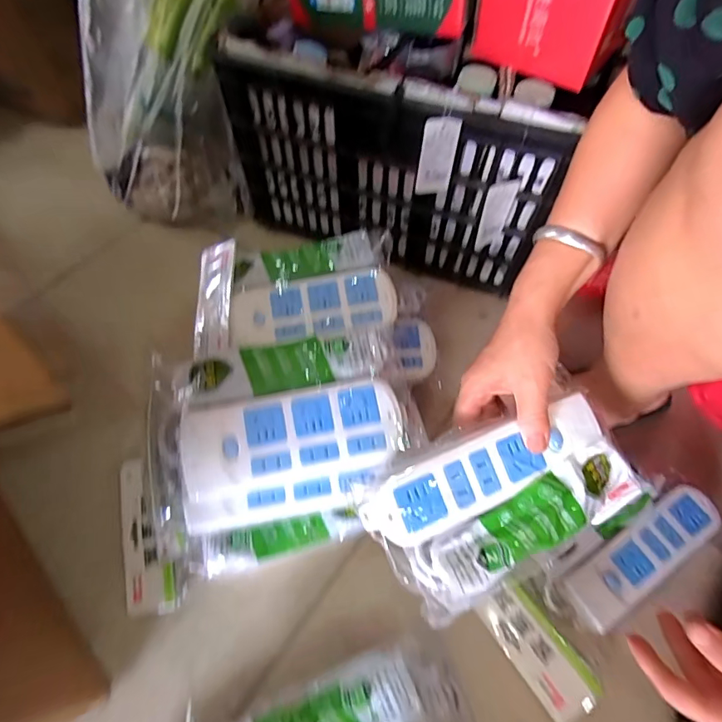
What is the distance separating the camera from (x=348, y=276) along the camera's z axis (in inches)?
20.10

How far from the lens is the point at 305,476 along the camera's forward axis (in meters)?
0.406

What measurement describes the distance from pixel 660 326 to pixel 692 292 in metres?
0.059

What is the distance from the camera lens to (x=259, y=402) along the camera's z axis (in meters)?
0.409

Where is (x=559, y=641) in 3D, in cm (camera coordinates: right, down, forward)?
(19.3, 27.3, 47.2)

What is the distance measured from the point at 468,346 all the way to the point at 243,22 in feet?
1.599

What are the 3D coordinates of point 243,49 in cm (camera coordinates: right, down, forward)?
(-13.3, -35.2, 50.1)

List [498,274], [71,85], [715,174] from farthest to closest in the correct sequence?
[71,85] > [498,274] > [715,174]

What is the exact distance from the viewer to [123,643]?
46.4cm

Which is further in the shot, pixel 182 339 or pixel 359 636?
pixel 182 339

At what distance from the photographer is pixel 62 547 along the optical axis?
490 mm

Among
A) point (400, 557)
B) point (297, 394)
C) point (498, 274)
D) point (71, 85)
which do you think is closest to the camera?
point (400, 557)

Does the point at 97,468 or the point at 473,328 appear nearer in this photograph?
the point at 97,468

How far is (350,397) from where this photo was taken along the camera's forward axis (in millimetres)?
416

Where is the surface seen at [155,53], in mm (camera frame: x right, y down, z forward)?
(-275, -412, 592)

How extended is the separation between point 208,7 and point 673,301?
1.889 feet

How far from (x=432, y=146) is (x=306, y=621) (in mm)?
512

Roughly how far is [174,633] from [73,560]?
0.438ft

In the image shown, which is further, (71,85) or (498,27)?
(71,85)

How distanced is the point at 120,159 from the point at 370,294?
1.633ft

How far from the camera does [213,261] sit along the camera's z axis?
517mm

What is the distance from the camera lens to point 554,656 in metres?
0.467

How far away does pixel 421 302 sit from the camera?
1.915ft
